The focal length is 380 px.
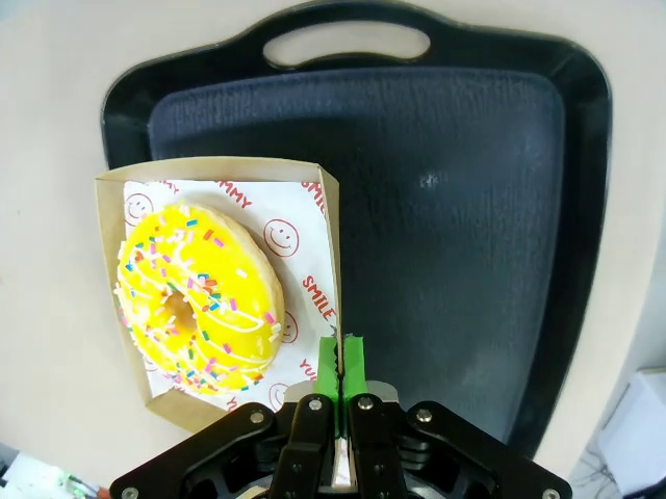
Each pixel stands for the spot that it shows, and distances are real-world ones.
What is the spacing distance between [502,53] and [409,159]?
0.256 feet

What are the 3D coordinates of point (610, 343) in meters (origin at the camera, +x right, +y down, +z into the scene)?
(0.215, 0.068, 0.239)

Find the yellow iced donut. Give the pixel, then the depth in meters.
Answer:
[199, 301], 0.144 meters

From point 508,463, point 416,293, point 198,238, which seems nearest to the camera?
point 508,463

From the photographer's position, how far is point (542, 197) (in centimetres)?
19.9

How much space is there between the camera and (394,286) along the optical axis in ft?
0.748

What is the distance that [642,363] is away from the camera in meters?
1.231

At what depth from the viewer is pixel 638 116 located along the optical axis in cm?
17.3

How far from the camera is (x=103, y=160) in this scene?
215mm

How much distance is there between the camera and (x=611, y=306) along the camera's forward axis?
22.6 centimetres

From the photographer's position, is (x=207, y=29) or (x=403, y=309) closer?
(x=207, y=29)

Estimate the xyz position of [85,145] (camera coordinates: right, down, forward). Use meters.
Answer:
(-0.173, -0.078, 0.211)

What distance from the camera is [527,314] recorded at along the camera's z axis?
0.751 ft

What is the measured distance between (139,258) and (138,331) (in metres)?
0.037

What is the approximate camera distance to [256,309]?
0.463 feet

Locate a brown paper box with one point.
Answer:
(331, 244)

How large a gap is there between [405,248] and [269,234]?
9.5 cm

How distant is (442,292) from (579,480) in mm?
2290

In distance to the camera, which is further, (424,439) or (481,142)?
(481,142)
